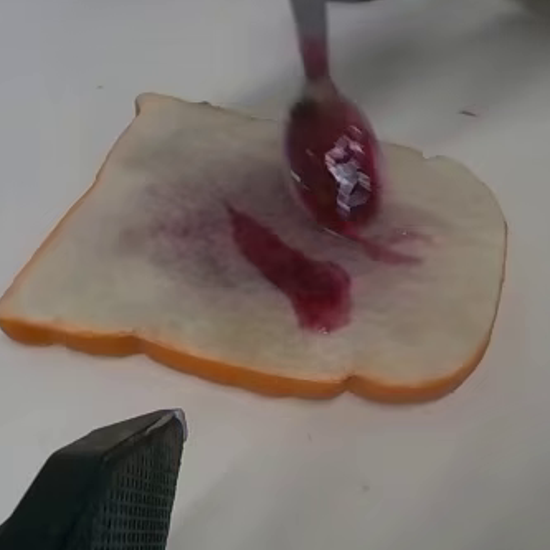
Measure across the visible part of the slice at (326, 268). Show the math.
Physical size ~ 12.6 cm
Endpoints: (68, 213), (496, 304)
Apparent size = sqrt((496 - 68)**2 + (304 - 213)**2) = 438 px
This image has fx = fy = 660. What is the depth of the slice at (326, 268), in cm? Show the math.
Distance from the camera = focal length * physical size / apparent size = 660 * 12.6 / 438 = 19.0 cm
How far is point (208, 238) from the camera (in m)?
0.188
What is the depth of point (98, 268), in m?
0.179
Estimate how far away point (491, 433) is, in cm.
16.6
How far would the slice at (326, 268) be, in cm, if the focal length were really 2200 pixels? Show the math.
Distance from the camera = focal length * physical size / apparent size = 2200 * 12.6 / 438 = 63.3 cm
